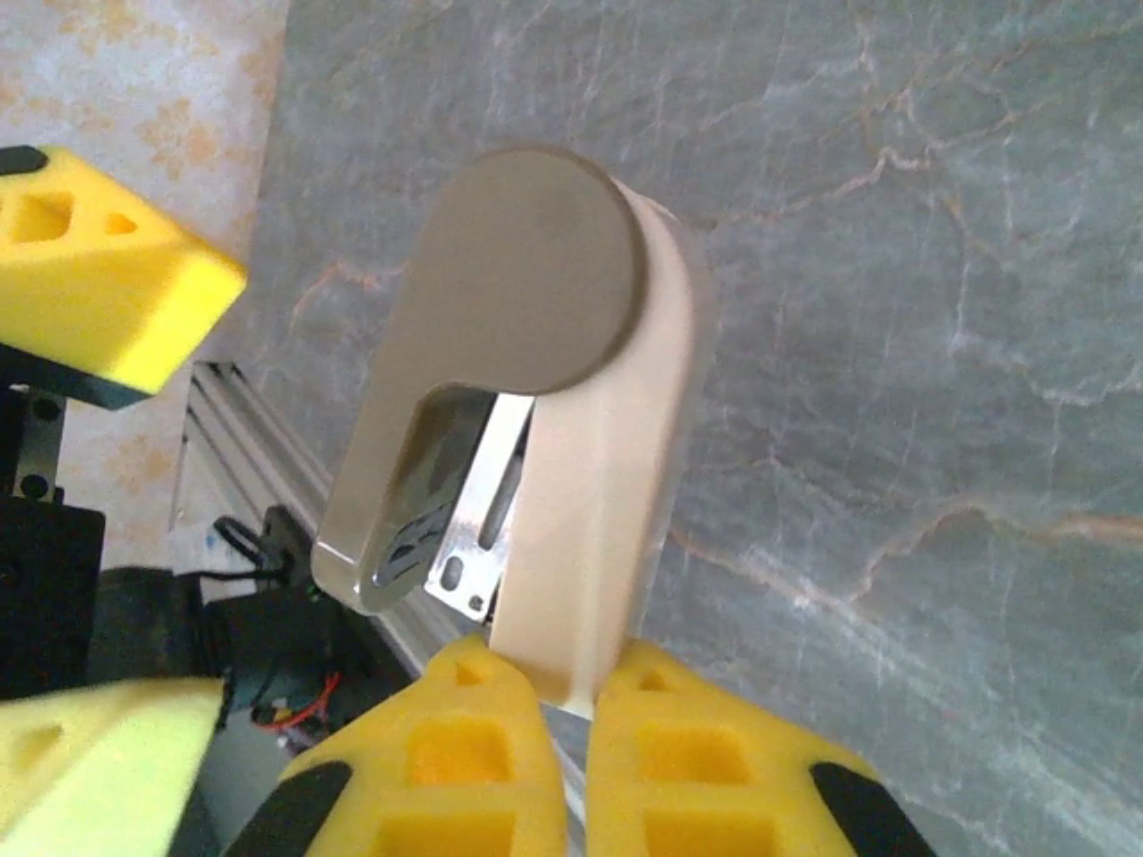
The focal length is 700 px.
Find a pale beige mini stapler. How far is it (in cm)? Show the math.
Pixel: (568, 481)
Endpoints: (372, 369), (679, 466)
Size in pixels = √((679 − 372)² + (466 − 369)²) = 322 px
True size ≈ 3.6 cm
Distance = focal length × true size ÷ size in pixels = 700 × 3.6 ÷ 322 = 7.8 cm
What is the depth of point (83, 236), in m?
0.12
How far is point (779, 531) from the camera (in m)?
0.21
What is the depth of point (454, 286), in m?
0.07
